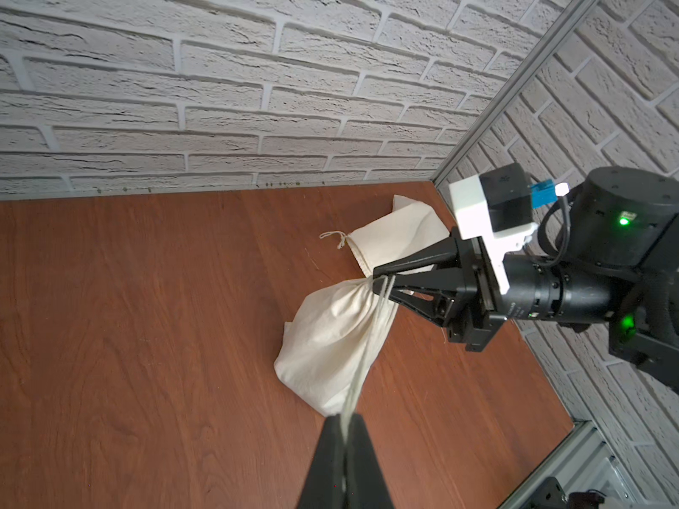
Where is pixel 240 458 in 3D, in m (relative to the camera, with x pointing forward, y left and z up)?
(0.400, 0.139, -0.270)

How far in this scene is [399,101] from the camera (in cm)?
62.1

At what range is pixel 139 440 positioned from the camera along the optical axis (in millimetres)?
372

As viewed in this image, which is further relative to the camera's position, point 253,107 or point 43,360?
point 253,107

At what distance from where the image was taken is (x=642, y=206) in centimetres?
18.1

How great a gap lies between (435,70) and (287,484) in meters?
0.741

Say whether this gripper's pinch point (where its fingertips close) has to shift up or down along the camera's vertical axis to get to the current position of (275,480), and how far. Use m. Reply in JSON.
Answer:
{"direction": "down", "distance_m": 0.249}

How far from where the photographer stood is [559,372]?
704mm

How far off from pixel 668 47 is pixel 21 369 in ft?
3.557

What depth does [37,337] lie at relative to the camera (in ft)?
1.266

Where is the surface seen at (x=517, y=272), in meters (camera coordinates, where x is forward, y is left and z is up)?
(0.239, -0.152, -0.015)

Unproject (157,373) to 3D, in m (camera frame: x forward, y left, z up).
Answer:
(0.413, 0.261, -0.161)

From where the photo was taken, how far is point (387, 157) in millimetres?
751

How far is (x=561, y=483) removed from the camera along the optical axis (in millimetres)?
556

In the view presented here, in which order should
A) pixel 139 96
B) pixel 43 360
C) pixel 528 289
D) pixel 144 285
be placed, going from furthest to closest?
pixel 144 285 → pixel 139 96 → pixel 43 360 → pixel 528 289

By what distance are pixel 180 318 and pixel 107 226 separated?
0.194 meters

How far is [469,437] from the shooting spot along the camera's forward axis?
0.538 meters

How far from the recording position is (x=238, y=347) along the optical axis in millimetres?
468

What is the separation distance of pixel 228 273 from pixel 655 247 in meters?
0.535

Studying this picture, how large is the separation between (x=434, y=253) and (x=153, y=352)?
419mm

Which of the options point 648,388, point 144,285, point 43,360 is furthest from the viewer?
point 648,388

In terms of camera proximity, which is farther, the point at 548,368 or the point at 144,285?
the point at 548,368

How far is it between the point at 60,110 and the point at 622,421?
1.158m

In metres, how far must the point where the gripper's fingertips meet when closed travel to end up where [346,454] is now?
0.021

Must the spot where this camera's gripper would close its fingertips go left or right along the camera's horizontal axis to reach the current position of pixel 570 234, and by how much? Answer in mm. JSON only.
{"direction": "right", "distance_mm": 182}

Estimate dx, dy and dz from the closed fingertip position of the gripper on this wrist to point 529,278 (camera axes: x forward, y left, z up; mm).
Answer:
(144, -160, 33)
